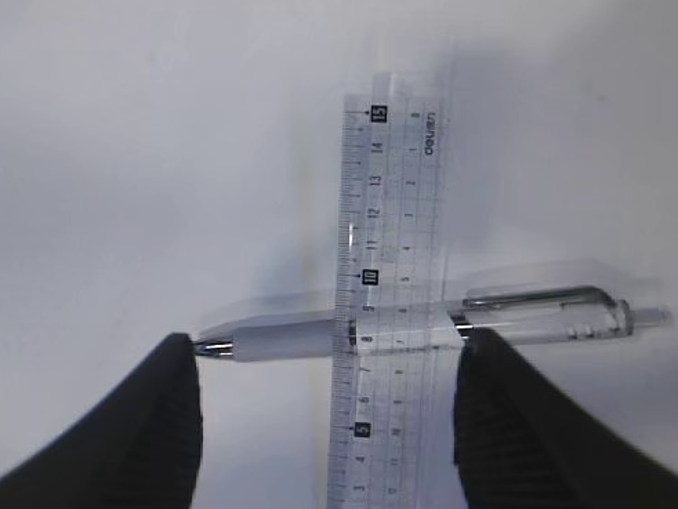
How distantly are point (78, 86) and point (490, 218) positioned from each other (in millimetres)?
145

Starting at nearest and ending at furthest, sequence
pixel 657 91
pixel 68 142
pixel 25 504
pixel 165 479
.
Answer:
1. pixel 25 504
2. pixel 165 479
3. pixel 657 91
4. pixel 68 142

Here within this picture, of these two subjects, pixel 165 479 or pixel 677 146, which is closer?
pixel 165 479

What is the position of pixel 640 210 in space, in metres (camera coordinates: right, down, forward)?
(0.094, -0.014, 0.213)

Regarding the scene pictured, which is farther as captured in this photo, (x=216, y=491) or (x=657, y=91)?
(x=216, y=491)

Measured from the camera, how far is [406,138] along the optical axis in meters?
0.20

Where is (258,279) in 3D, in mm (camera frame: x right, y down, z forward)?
(-27, 8, 227)

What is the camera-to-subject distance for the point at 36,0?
8.92 inches

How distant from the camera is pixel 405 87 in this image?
0.709 feet

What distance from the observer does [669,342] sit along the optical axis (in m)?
0.22

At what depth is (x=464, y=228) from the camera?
21.9 centimetres

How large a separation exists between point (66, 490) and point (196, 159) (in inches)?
6.43

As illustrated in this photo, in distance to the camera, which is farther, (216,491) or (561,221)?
(216,491)

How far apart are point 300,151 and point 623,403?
0.13 meters

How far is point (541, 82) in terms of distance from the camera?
0.21m

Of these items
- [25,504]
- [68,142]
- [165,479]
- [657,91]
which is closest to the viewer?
[25,504]

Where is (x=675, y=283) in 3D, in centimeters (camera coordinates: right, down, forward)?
(10.4, 0.9, 21.4)

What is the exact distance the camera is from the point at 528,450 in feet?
0.28

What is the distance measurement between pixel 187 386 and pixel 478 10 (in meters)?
0.16

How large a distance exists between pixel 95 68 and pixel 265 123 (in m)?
0.06

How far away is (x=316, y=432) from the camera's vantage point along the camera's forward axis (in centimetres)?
23.0

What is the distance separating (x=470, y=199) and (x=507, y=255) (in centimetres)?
2.2

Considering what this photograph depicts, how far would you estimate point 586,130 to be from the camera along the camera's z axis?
212mm
